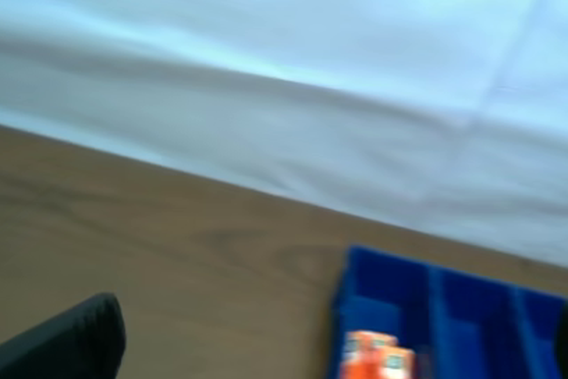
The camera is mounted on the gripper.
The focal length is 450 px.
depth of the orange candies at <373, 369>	44.5 cm
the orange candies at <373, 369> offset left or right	right: 2.8 cm
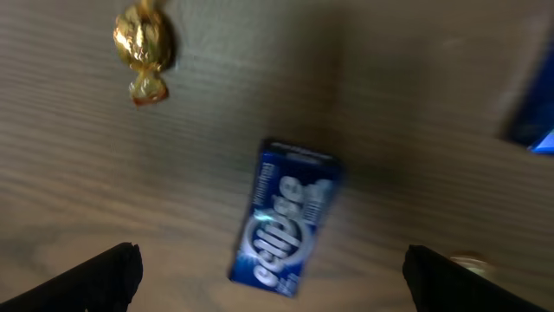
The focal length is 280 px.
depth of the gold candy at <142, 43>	11.7 cm
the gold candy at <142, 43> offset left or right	left: 5.7 cm
